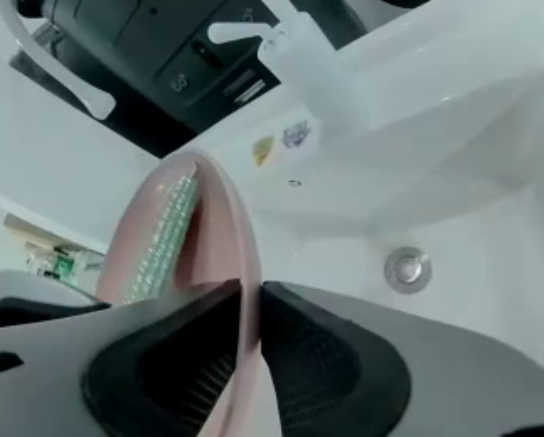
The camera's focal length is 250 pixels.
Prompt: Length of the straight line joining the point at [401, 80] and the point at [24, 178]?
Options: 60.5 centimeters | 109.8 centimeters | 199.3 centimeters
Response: 60.5 centimeters

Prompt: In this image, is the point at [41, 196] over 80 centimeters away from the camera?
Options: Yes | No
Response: No

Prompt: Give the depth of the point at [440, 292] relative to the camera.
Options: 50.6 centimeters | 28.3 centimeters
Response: 28.3 centimeters

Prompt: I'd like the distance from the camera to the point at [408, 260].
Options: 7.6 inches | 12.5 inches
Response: 12.5 inches

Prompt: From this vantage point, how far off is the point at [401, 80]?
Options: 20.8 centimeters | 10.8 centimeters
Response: 20.8 centimeters

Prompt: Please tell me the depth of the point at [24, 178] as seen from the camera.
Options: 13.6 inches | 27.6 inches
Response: 13.6 inches

